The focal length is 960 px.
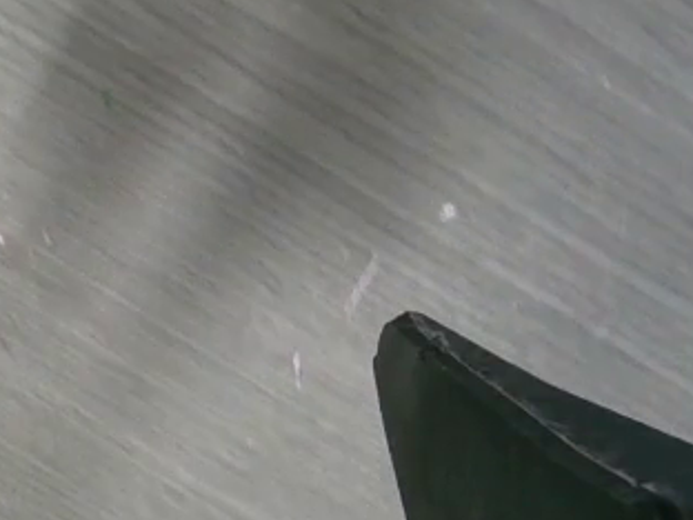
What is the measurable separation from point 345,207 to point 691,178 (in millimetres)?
72

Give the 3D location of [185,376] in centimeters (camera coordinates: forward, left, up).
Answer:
(23.3, 3.9, -2.8)

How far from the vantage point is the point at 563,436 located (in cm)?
10.1

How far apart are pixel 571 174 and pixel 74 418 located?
130mm

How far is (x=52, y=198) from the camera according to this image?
0.710 feet

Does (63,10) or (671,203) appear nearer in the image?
(63,10)

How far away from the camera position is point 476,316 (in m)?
0.23

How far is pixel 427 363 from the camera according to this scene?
0.434ft

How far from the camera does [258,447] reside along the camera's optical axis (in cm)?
24.0

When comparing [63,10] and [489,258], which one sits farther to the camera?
[489,258]

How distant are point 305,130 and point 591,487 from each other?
5.40 inches

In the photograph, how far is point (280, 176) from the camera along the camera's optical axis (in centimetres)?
21.9

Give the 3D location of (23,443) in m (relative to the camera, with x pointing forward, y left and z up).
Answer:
(0.236, 0.082, -0.047)

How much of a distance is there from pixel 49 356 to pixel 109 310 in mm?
20

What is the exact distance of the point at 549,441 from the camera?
100mm

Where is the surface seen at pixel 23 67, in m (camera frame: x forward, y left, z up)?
(0.206, 0.072, 0.043)

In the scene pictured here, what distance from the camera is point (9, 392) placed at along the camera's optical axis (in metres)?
0.23

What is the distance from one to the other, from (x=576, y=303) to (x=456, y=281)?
0.03 m

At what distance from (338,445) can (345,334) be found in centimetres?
2.9

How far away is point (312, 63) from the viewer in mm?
211
